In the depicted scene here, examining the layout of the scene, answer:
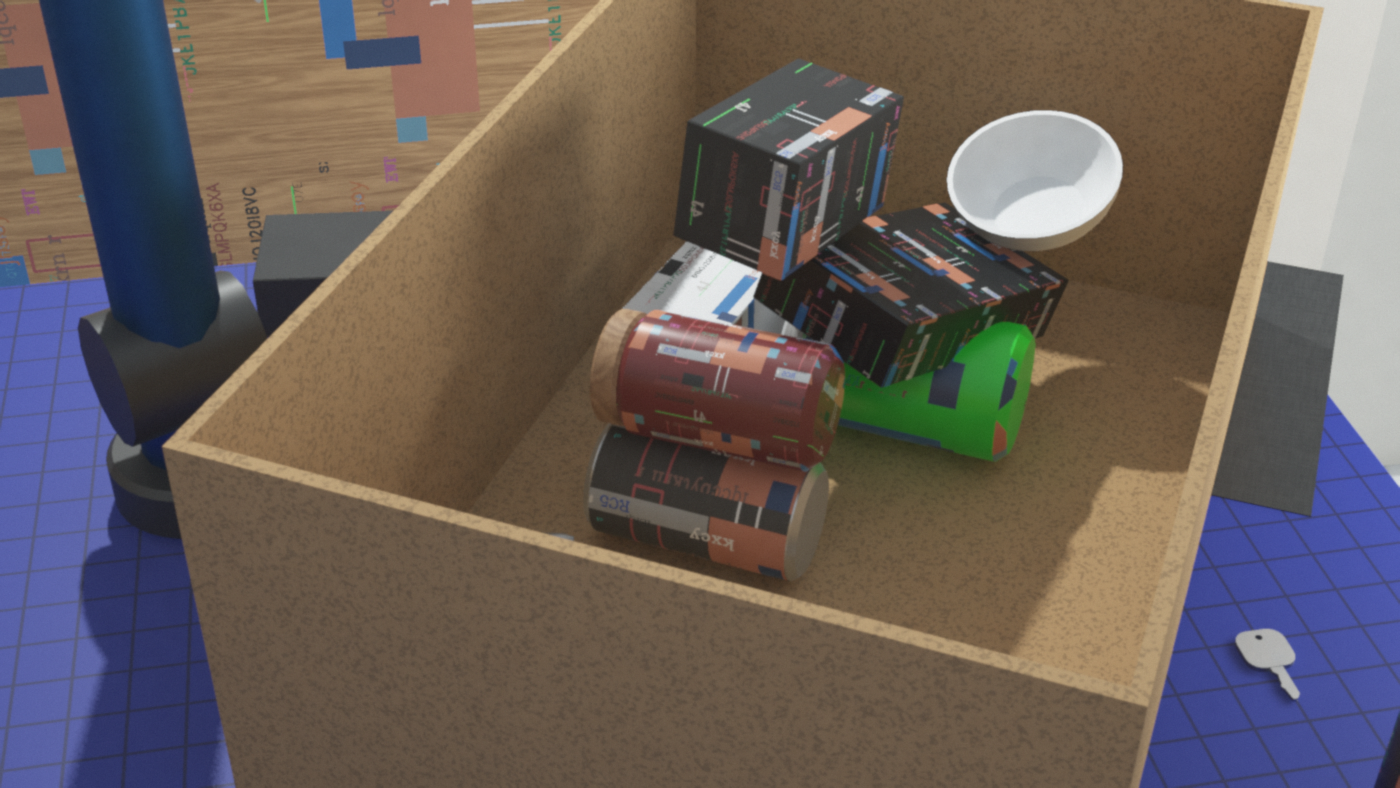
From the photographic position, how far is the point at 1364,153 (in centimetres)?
206.7

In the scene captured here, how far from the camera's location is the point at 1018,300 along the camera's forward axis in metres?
1.075

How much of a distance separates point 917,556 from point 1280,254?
4.514 ft

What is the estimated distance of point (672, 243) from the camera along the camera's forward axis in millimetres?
1286

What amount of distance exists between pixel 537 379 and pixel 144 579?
253 mm

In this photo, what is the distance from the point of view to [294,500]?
2.444ft

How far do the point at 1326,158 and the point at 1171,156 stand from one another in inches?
40.72

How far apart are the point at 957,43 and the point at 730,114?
0.831 feet

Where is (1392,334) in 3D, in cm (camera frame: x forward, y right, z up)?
(223.8, 83.5, 7.2)

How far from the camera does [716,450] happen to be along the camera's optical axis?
0.976 metres

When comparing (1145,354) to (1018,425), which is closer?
(1018,425)

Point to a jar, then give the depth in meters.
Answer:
(718,387), 0.951 meters

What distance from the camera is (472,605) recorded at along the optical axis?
2.435 ft

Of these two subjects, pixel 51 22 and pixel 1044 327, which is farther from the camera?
pixel 1044 327

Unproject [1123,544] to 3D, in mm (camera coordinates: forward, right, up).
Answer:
(1038, 237, -84)

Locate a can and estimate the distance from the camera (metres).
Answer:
(705, 503), 0.983 metres

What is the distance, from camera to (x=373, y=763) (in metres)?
0.828

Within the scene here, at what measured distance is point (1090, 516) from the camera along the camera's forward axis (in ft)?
3.468

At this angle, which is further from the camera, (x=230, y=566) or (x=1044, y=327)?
(x=1044, y=327)
